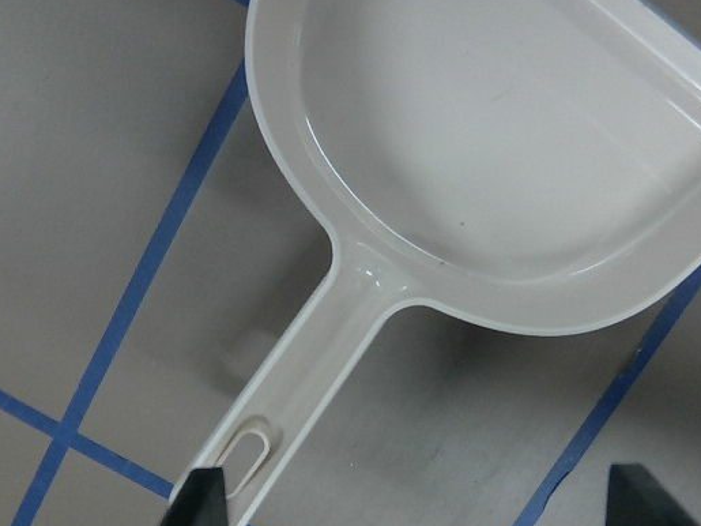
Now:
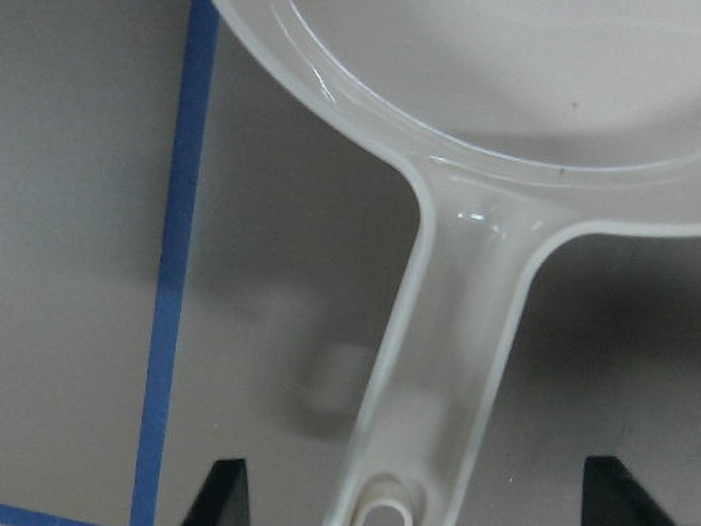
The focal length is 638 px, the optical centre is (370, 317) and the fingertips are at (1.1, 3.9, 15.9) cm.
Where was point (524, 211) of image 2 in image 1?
[397, 278]
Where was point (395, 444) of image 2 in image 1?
[272, 401]
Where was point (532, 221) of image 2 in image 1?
[401, 285]
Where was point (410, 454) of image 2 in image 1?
[280, 410]
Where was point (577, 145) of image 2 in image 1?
[456, 250]
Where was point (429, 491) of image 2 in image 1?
[286, 434]
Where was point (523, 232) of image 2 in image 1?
[392, 290]
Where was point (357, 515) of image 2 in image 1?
[236, 434]
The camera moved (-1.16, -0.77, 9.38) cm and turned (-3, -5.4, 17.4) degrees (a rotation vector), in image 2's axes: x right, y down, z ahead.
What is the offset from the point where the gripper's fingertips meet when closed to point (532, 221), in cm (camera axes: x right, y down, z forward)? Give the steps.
Match in image 1: (401, 285)
Lens distortion: small
Corrected for the turn = (401, 285) rotated by (3, 5.4, -17.4) degrees = (445, 234)
Parallax in x = 445 - 532 = -87 px
Pixels from centre = 445 - 370 = 75 px
Depth = (focal length * move right - pixels from centre * move ahead) / parallax = (638 * (-1.16) - 75 * 9.38) / (-87) = (-740.08 - 703.5) / (-87) = -1443.58 / (-87) = 16.6 cm
Right of the camera = (x - centre x) * depth / focal length = (532 - 370) * 16.6 / 638 = 4.2 cm
Down from the camera = (y - centre y) * depth / focal length = (221 - 317) * 16.6 / 638 = -2.5 cm
Offset = (right, down, depth) - fingertips = (4.2, -2.5, 16.6) - (1.1, 3.9, 15.9) = (3.1, -6.4, 0.7) cm
Between the fingers? no
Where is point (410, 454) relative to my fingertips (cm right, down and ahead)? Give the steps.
Match in image 1: (280, 410)
Lens distortion: small
Corrected for the turn = (280, 410) rotated by (3, 5.4, -17.4) degrees = (367, 389)
Parallax in y = 389 - 454 = -65 px
Pixels from centre = 389 - 317 = 72 px
Depth = (focal length * move down - pixels from centre * move ahead) / parallax = (638 * (-0.77) - 72 * 9.38) / (-65) = (-491.26 - 675.36) / (-65) = -1166.62 / (-65) = 17.9 cm
Right of the camera = (x - centre x) * depth / focal length = (410 - 370) * 17.9 / 638 = 1.1 cm
Down from the camera = (y - centre y) * depth / focal length = (454 - 317) * 17.9 / 638 = 3.8 cm
Offset = (right, down, depth) - fingertips = (1.1, 3.8, 17.9) - (1.1, 3.9, 15.9) = (0.0, -0.1, 2.0) cm
Between the fingers? no
